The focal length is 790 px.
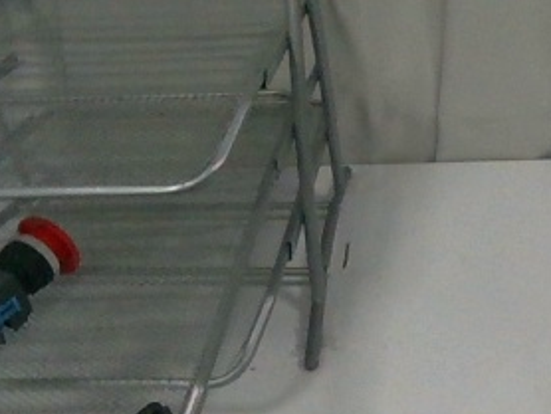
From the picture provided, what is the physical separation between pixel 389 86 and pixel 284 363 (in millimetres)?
291

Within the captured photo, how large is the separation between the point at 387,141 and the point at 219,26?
0.585 feet

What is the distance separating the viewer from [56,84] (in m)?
0.724

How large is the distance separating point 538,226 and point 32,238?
378mm

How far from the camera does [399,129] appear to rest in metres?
0.710

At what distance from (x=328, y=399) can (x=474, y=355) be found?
98mm

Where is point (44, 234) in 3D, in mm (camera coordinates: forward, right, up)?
(439, -119, -15)

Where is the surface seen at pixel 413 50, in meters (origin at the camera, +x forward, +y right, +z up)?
(0.666, 0.118, 0.133)

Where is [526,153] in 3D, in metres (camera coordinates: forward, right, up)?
(0.706, 0.231, 0.050)

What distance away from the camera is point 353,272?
58.2 cm

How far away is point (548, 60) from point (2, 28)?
45.3 centimetres

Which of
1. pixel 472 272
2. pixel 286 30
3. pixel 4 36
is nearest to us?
pixel 286 30

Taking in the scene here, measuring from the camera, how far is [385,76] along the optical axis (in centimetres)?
68.2

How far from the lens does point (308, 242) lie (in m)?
0.523

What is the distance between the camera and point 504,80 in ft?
2.187

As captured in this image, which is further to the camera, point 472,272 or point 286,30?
point 472,272

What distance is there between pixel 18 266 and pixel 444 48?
0.392m

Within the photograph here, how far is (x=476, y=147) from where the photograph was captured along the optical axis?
2.326 feet

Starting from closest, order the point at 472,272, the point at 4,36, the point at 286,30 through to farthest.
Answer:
the point at 286,30, the point at 472,272, the point at 4,36

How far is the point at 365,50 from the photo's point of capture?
67.2cm

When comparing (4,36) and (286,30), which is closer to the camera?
(286,30)

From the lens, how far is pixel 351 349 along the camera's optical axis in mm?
508
